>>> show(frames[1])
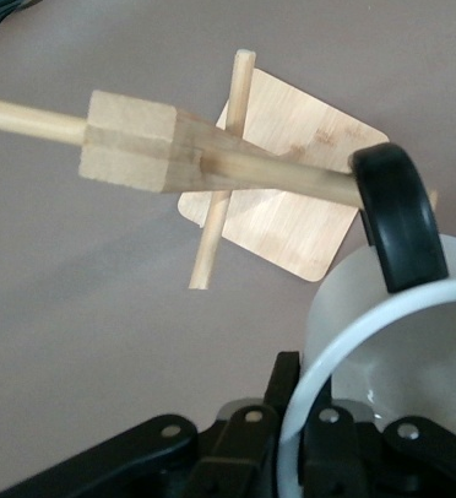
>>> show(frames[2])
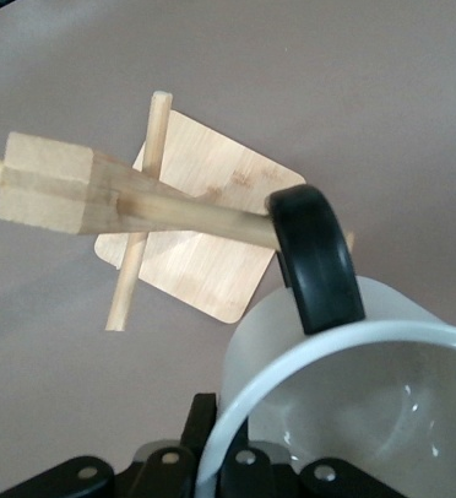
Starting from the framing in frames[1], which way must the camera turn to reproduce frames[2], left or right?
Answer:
right
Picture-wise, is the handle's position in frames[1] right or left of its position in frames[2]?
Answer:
right
